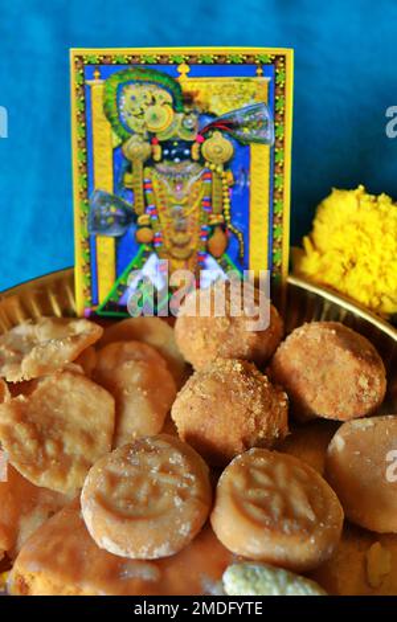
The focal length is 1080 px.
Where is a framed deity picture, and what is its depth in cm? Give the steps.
Position in the image: (177, 167)
Opposite edges: (111, 315), (233, 48)
Apparent size = sqrt((233 - 111)^2 + (315 - 48)^2) = 294 px
Actual size ≈ 12.3 cm
Distance = focal length * actual size / apparent size = 1080 * 12.3 / 294 = 45.2 cm
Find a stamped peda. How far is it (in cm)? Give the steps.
Position in the image: (147, 498)
Opposite edges: (90, 532), (204, 463)
Apparent size = sqrt((204 - 90)^2 + (532 - 463)^2) = 133 px
Actual size ≈ 4.5 cm
Distance = focal length * actual size / apparent size = 1080 * 4.5 / 133 = 36.5 cm
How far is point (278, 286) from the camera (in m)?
0.47
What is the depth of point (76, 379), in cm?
41.9
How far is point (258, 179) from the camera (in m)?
0.45
